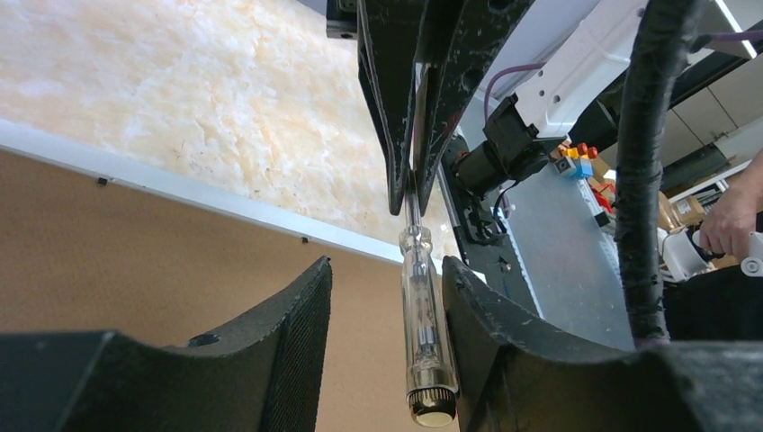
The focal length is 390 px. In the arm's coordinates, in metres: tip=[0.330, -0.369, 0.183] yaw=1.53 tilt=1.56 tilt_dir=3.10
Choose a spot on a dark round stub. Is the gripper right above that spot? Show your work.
Dark round stub: pixel (430, 400)
Where the gripper would land: (387, 266)
Offset right in the image ≈ -0.002 m
Offset up in the image ≈ -0.053 m
Image right, in the arm's axes = (cos(yaw), sin(yaw)) = (cos(1.53), sin(1.53)) = (0.041, 0.999)
Image up, in the arm's axes = (-sin(yaw), cos(yaw)) = (-0.999, 0.041)
Move = offset right × image right + offset up × image up = -0.002 × (0.041, 0.999) + (-0.053) × (-0.999, 0.041) = (0.053, -0.004) m
New position = tip + move = (0.330, -0.369) + (0.053, -0.004) = (0.383, -0.373) m
Distance to move = √(0.053² + (-0.004)²) = 0.053 m
Lined up (within 0.02 m)? 0.053 ≥ 0.02, so no
